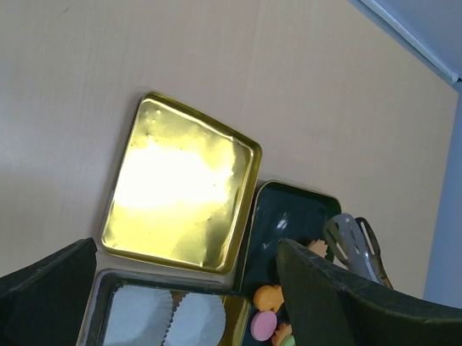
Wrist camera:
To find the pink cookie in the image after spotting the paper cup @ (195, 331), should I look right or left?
Right
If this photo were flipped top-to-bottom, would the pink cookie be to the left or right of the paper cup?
Right
